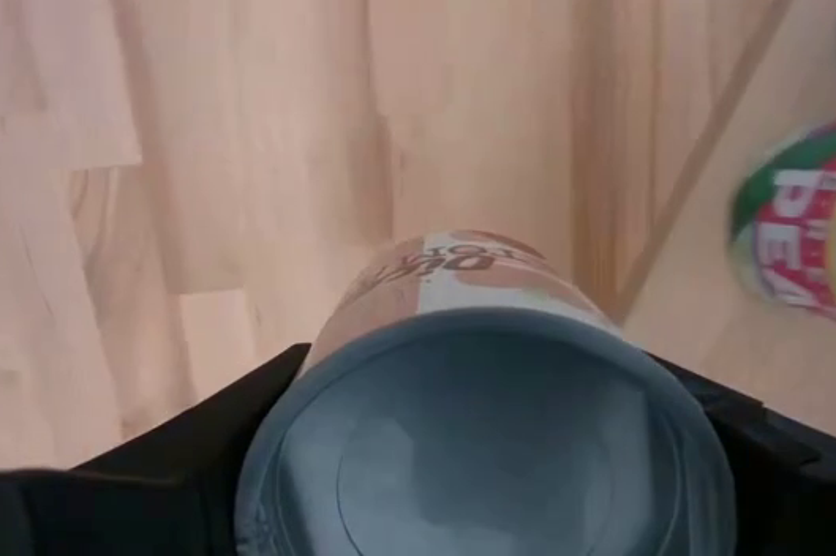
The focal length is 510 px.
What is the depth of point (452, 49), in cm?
29.2
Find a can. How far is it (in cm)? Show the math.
Pixel: (478, 430)
Endpoints: (288, 393), (686, 393)
Span in the image = 686 - 288 = 398 px
Physical span ≈ 5.1 cm
Depth = focal length × physical span / span in the image = 510 × 5.1 / 398 = 6.5 cm
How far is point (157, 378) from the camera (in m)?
0.318
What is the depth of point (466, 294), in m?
0.064
